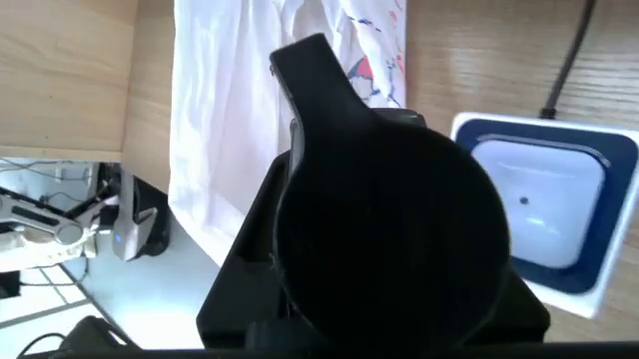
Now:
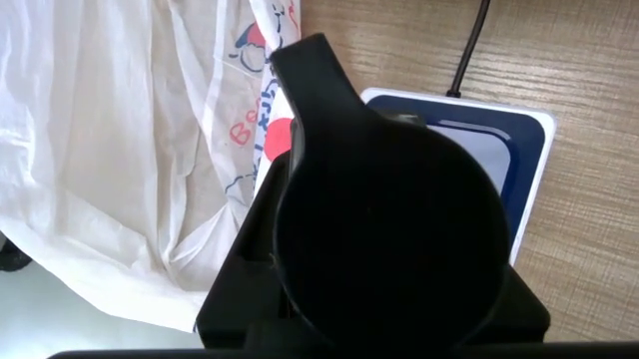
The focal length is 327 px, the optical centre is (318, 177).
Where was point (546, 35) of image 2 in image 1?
out of view
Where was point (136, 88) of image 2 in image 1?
[266, 112]
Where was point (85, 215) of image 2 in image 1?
[227, 211]
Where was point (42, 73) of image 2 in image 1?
[207, 105]
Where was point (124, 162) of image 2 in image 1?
[255, 170]
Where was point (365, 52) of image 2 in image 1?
[462, 75]
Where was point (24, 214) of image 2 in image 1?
[190, 208]
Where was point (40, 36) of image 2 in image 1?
[207, 79]
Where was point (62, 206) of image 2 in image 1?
[212, 204]
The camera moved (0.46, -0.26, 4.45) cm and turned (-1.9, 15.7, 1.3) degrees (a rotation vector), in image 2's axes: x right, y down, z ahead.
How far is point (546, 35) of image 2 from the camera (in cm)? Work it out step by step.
Same point in image 1: out of view, so can't triangulate
Estimated depth ≈ 20.1 cm
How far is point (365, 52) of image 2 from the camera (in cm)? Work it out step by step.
Same point in image 1: (462, 75)
Lens distortion: small
With the camera's turn undone = (462, 75) rotated by (1.9, -15.7, -1.3) degrees = (363, 69)
Disparity in y = 69 − 52 = 17 px
Pixels from centre = 69 − 177 = -108 px
Depth = (focal length × move down − pixels from centre × move ahead) / disparity = (327 × (-0.26) − (-108) × 4.45) / 17 = (-85.02 − (-480.6)) / 17 = 395.58 / 17 = 23.3 cm
